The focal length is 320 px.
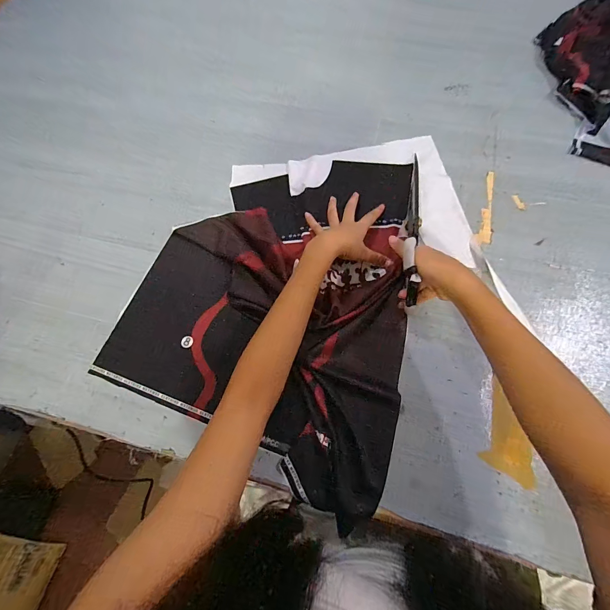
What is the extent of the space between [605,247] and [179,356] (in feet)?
2.169

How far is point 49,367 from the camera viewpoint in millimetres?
456

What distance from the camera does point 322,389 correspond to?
1.348 ft

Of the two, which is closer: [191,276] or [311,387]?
[311,387]

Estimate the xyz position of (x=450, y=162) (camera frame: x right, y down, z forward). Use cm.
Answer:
(25.7, -25.1, 56.3)

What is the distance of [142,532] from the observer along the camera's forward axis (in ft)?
0.755

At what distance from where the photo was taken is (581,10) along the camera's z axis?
0.640 m

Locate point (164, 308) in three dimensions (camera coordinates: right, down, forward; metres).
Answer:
(-0.209, 0.005, 0.475)

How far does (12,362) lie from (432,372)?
0.596 metres

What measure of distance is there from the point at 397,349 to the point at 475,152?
40.1 cm

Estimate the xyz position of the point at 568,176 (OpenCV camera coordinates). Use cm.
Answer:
(43.9, -21.4, 53.3)

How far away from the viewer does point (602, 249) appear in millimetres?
491

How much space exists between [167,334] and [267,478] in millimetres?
238

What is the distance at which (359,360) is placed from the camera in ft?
1.403

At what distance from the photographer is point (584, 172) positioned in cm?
53.2

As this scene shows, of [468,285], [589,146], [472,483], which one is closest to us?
[468,285]

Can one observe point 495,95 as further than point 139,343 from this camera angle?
Yes

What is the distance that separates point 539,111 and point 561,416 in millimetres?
596

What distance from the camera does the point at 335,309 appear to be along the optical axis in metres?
0.442

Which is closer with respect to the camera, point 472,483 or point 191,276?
point 472,483

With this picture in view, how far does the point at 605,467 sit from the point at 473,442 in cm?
15.5

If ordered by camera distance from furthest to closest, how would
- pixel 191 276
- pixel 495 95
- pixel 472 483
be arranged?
pixel 495 95, pixel 191 276, pixel 472 483

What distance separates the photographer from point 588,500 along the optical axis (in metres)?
0.242
